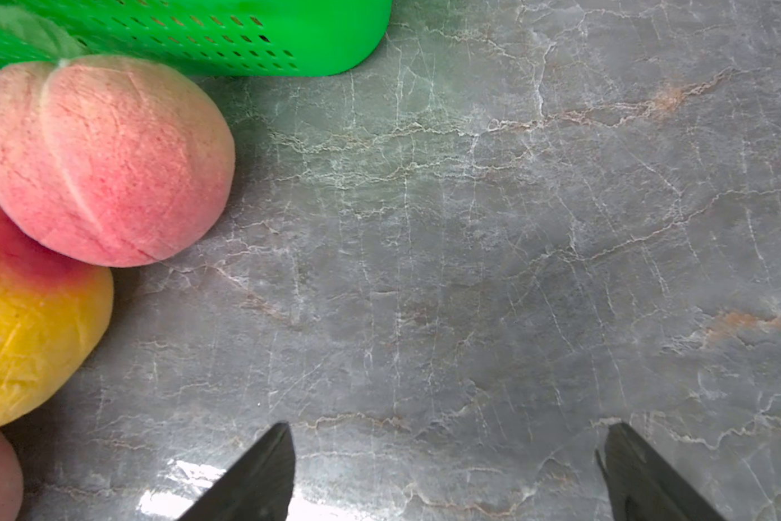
For a narrow frame that holds only half the photo, right or left, which half should go in so the frontmost yellow peach near column 5, row 308 is excluded?

right

Which side of the photo, top or bottom, should a crop start from so that the pink peach near column 106, row 147 disappears before the frontmost yellow peach near column 5, row 308?

top

Reading the photo as a north-up map, which of the frontmost yellow peach near column 5, row 308 or the pink peach near column 106, row 147 would you reach first when walking in from its northern edge?

the pink peach

If one arm comes in from the left edge of the photo and another from the right, which arm is nearer to the frontmost yellow peach near column 5, row 308, right or left?

left

If the green basket near column 240, row 25 were dragged vertically to the bottom of the photo, would the bottom-left quarter contain it?

yes

